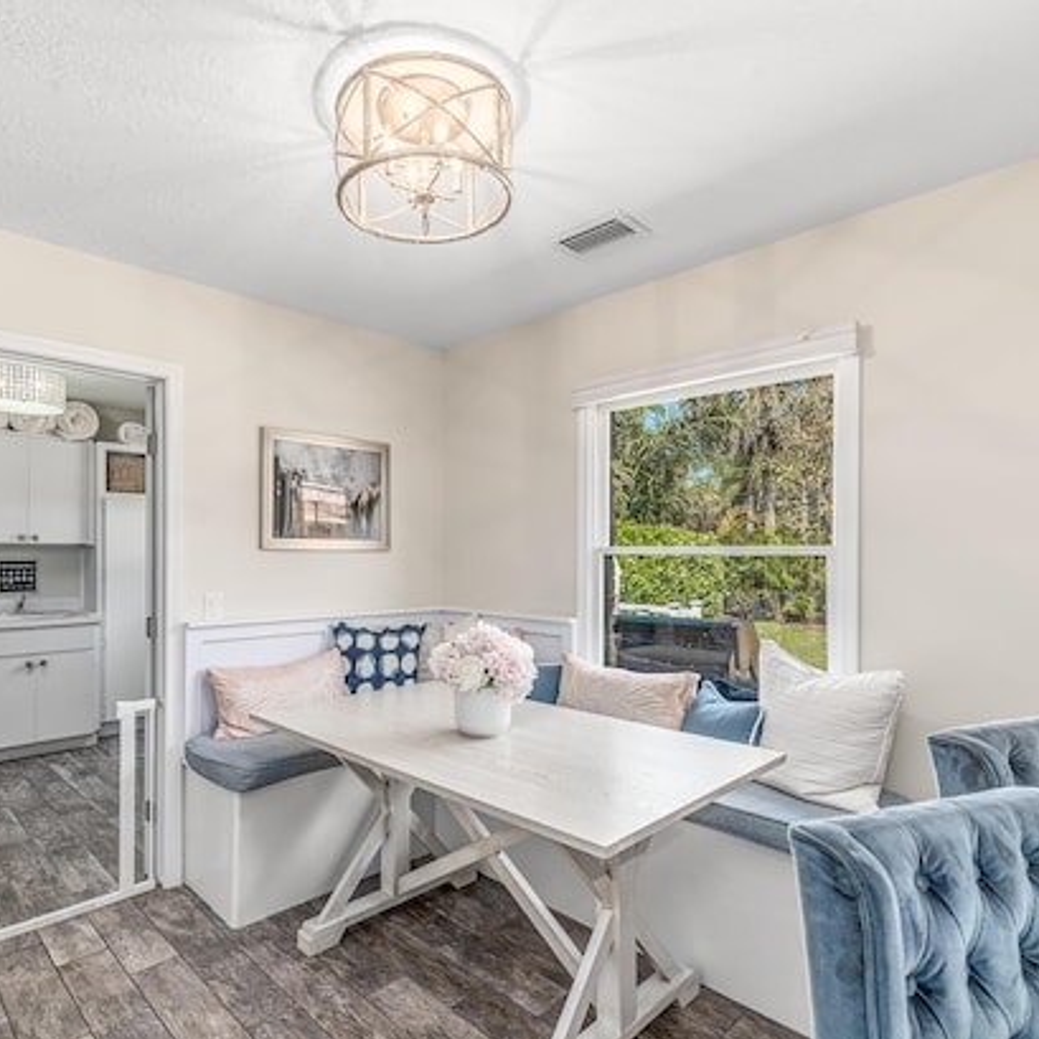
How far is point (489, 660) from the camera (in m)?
2.164
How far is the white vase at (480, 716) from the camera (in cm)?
215.4
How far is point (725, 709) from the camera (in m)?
2.477
